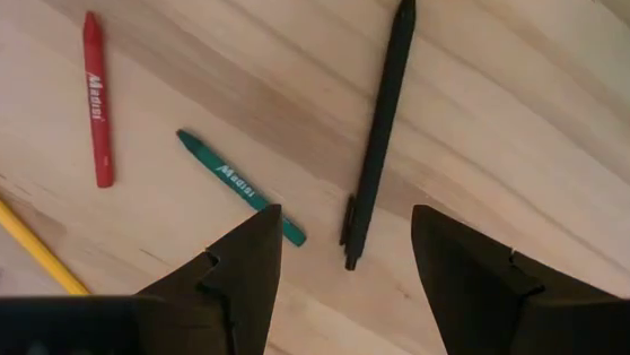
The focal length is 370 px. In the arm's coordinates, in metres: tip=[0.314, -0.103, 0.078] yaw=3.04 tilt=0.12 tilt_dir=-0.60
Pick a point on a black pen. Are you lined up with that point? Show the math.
Black pen: at (382, 120)
Where the gripper would land: (354, 144)
Error right in the picture ≈ 0.014 m
Error up in the picture ≈ 0.014 m
Picture right, in the arm's axes = (cos(yaw), sin(yaw)) = (cos(3.04), sin(3.04)) = (-0.995, 0.101)
Picture up, in the arm's axes = (-sin(yaw), cos(yaw)) = (-0.101, -0.995)
Move = error right × picture right + error up × picture up = 0.014 × (-0.995, 0.101) + 0.014 × (-0.101, -0.995) = (-0.015, -0.013) m
New position = tip + move = (0.314, -0.103) + (-0.015, -0.013) = (0.299, -0.116) m
Distance to move = √((-0.015)² + (-0.013)²) = 0.01985 m
Lined up (within 0.02 m)? 0.01985 < 0.02, so yes
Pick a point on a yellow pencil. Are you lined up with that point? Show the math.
Yellow pencil: at (15, 227)
Where the gripper would land: (354, 144)
Error right in the picture ≈ -0.194 m
Error up in the picture ≈ -0.052 m
Picture right, in the arm's axes = (cos(yaw), sin(yaw)) = (cos(3.04), sin(3.04)) = (-0.995, 0.101)
Picture up, in the arm's axes = (-sin(yaw), cos(yaw)) = (-0.101, -0.995)
Move = error right × picture right + error up × picture up = -0.194 × (-0.995, 0.101) + (-0.052) × (-0.101, -0.995) = (0.198, 0.032) m
New position = tip + move = (0.314, -0.103) + (0.198, 0.032) = (0.512, -0.071) m
Distance to move = √(0.198² + 0.032²) = 0.201 m
Lined up (within 0.02 m)? 0.201 ≥ 0.02, so no
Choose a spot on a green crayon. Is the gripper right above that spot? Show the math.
Green crayon: at (242, 187)
Where the gripper would land: (354, 144)
Error right in the picture ≈ -0.059 m
Error up in the picture ≈ -0.023 m
Picture right, in the arm's axes = (cos(yaw), sin(yaw)) = (cos(3.04), sin(3.04)) = (-0.995, 0.101)
Picture up, in the arm's axes = (-sin(yaw), cos(yaw)) = (-0.101, -0.995)
Move = error right × picture right + error up × picture up = -0.059 × (-0.995, 0.101) + (-0.023) × (-0.101, -0.995) = (0.061, 0.017) m
New position = tip + move = (0.314, -0.103) + (0.061, 0.017) = (0.375, -0.086) m
Distance to move = √(0.061² + 0.017²) = 0.063 m
Lined up (within 0.02 m)? 0.063 ≥ 0.02, so no
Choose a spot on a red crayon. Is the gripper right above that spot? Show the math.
Red crayon: at (97, 98)
Where the gripper would land: (354, 144)
Error right in the picture ≈ -0.130 m
Error up in the picture ≈ 0.023 m
Picture right, in the arm's axes = (cos(yaw), sin(yaw)) = (cos(3.04), sin(3.04)) = (-0.995, 0.101)
Picture up, in the arm's axes = (-sin(yaw), cos(yaw)) = (-0.101, -0.995)
Move = error right × picture right + error up × picture up = -0.130 × (-0.995, 0.101) + 0.023 × (-0.101, -0.995) = (0.127, -0.036) m
New position = tip + move = (0.314, -0.103) + (0.127, -0.036) = (0.441, -0.139) m
Distance to move = √(0.127² + (-0.036)²) = 0.132 m
Lined up (within 0.02 m)? 0.132 ≥ 0.02, so no
